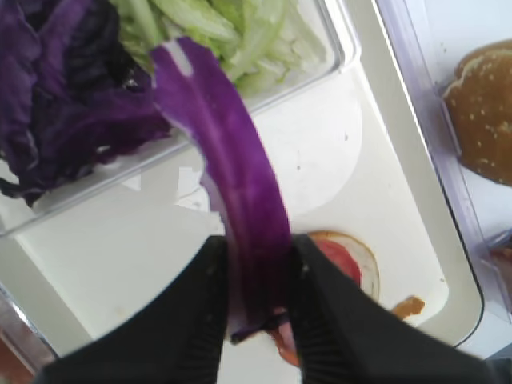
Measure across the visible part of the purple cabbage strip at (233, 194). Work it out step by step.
Real size: about 8.1 cm
Opposite edges: (183, 38), (271, 314)
Size in the image = sqrt((271 - 183)^2 + (314 - 38)^2) = 290 px
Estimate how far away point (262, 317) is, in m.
0.116
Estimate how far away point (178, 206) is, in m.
0.245
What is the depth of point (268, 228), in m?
0.106
